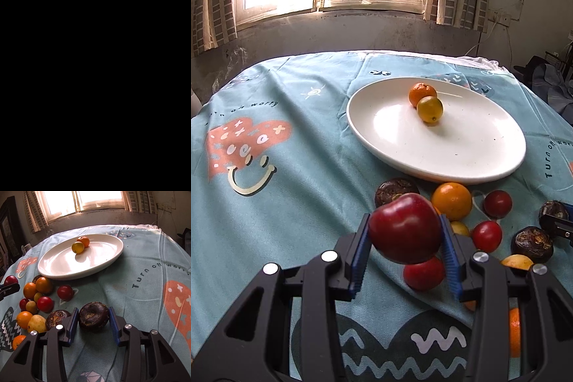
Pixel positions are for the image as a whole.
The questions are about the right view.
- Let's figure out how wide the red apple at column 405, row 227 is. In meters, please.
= 0.037
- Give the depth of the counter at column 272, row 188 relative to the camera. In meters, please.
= 0.181
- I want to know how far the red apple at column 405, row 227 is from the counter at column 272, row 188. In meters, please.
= 0.166
